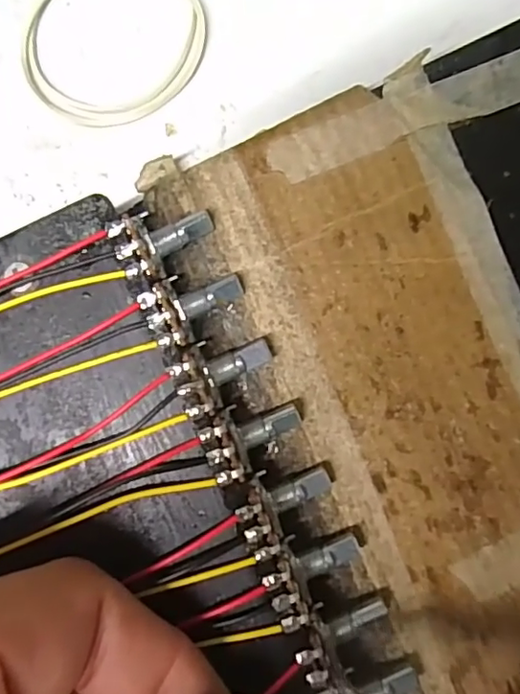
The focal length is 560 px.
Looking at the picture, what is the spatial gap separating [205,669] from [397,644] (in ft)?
0.168

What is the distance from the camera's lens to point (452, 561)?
0.454 feet

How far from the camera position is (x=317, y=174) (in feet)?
0.444

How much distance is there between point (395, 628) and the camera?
13.9cm

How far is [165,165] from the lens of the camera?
0.141 metres

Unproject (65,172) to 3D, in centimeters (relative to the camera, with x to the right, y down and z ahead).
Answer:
(-5.3, -4.7, 14.7)

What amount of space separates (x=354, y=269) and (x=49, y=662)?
102 millimetres

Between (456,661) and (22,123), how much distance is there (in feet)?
0.576

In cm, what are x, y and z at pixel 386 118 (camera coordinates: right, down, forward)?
(3.0, -5.5, 13.5)

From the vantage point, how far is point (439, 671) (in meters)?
0.139

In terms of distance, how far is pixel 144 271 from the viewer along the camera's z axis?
121 mm

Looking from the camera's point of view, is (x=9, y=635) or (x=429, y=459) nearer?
(x=9, y=635)

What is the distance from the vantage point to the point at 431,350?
5.40 inches

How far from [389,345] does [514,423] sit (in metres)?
0.035

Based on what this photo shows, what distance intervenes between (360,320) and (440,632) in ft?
0.255

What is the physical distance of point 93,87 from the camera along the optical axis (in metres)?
0.146

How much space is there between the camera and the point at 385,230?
136 millimetres

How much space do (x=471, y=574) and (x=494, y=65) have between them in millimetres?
123

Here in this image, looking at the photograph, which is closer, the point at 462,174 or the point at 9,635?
the point at 9,635

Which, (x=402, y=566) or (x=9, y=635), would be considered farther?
(x=402, y=566)

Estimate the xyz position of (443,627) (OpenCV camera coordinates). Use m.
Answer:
(0.044, 0.068, 0.139)
